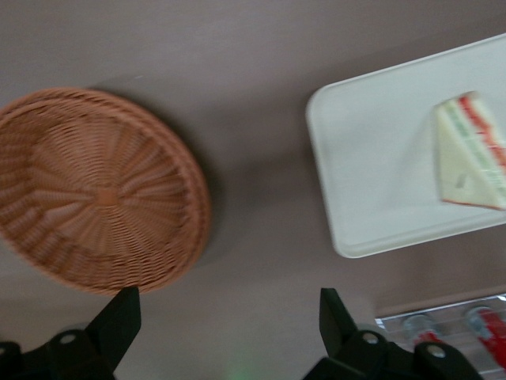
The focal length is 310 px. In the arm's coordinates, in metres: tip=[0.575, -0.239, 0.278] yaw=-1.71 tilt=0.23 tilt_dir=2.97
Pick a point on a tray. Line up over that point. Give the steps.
Tray: at (356, 158)
Going straight down, the gripper lands at: (246, 155)
Error right in the image ≈ 0.151 m
Error up in the image ≈ -0.006 m
Image right, in the arm's axes = (cos(yaw), sin(yaw)) = (cos(-1.71), sin(-1.71)) = (-0.139, -0.990)
Image up, in the arm's axes = (-sin(yaw), cos(yaw)) = (0.990, -0.139)
Move = error right × image right + error up × image up = 0.151 × (-0.139, -0.990) + (-0.006) × (0.990, -0.139) = (-0.027, -0.149) m
Goal = tip + move = (0.575, -0.239) + (-0.027, -0.149) = (0.548, -0.388) m
Length of the move = √((-0.027)² + (-0.149)²) = 0.151 m
Lined up to begin with (within 0.02 m)? 0.151 ≥ 0.02, so no
